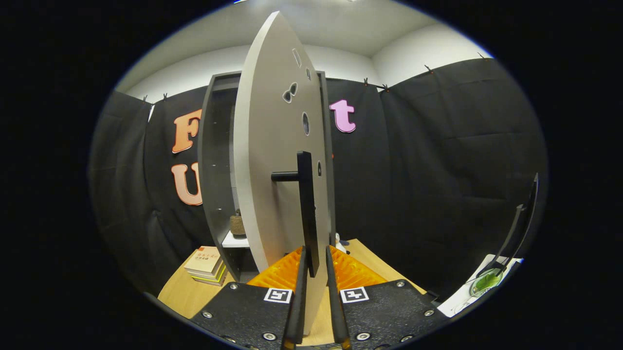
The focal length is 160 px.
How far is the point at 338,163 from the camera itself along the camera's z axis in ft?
2.899

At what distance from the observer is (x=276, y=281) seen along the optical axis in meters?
0.081

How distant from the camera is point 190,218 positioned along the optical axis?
2.256ft

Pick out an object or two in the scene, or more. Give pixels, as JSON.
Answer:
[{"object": "cabinet", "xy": [216, 160]}, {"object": "small brown pot", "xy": [237, 225]}, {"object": "handle", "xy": [306, 214]}, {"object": "green dish", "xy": [484, 282]}, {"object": "door", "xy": [272, 160]}, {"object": "thin dark stand", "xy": [521, 228]}]

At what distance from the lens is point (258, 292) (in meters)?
0.059
